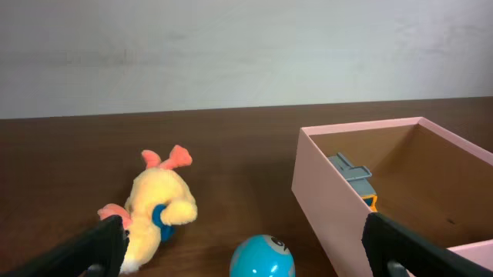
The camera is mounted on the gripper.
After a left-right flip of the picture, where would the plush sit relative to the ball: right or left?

right

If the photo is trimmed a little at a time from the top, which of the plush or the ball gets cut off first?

the plush

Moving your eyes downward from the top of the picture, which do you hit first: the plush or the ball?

the plush

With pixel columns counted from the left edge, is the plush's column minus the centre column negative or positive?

negative

